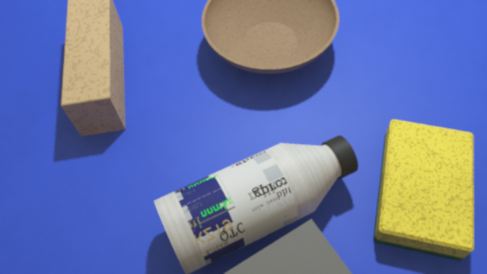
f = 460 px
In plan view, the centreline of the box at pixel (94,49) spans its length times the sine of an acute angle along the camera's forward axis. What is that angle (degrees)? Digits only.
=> 81
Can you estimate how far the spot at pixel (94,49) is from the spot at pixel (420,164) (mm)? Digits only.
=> 277
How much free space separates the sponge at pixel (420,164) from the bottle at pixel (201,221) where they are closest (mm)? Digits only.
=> 20
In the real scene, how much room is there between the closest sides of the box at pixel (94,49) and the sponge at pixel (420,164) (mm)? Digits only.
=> 217
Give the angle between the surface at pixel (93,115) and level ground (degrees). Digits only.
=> 90
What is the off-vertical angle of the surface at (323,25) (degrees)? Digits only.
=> 46
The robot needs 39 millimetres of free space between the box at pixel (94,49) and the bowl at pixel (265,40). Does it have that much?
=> Yes.
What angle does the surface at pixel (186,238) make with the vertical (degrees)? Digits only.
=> 56
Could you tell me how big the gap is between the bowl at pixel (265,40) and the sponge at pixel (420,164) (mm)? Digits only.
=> 81
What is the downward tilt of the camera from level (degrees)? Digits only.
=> 58
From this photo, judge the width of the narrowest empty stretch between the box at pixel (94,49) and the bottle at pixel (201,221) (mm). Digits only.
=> 92
